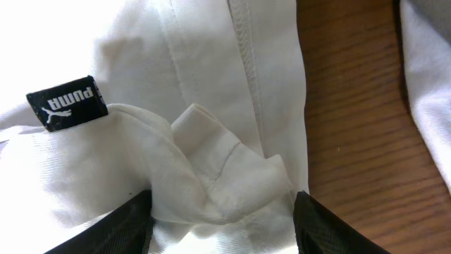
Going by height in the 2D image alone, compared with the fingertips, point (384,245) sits lower.
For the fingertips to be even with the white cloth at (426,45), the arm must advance 13 mm.
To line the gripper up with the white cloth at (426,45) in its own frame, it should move 71 mm right and 64 mm up.
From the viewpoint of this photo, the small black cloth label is 78 mm away.
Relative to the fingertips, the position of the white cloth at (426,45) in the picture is higher.
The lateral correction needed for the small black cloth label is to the left.
